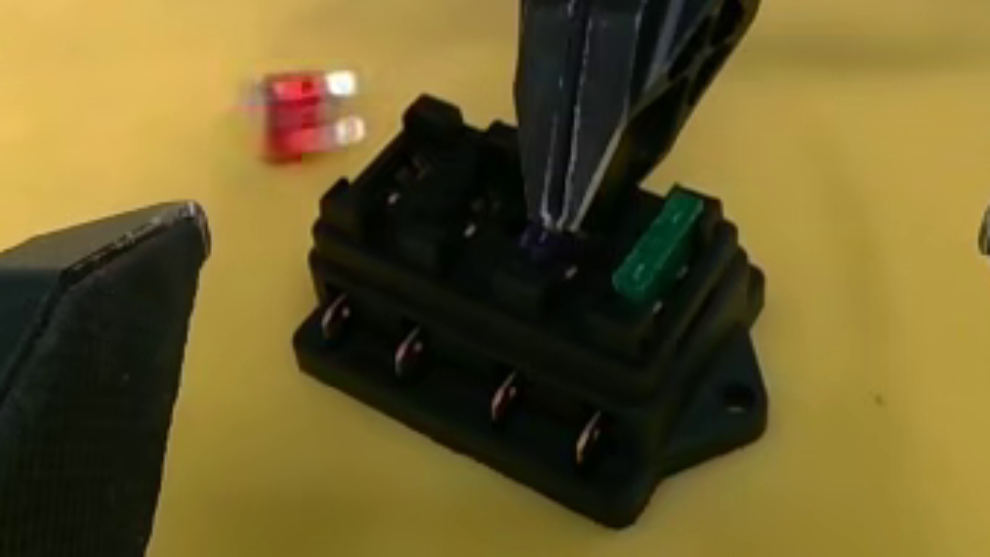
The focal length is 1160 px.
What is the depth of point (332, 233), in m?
0.187
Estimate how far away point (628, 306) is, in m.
0.161
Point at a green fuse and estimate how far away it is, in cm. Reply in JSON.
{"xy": [657, 250], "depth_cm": 16.4}
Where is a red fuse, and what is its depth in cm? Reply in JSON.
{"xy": [306, 112], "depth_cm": 24.3}
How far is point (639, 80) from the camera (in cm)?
14.9
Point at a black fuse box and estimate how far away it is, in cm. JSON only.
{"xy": [534, 362], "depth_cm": 16.9}
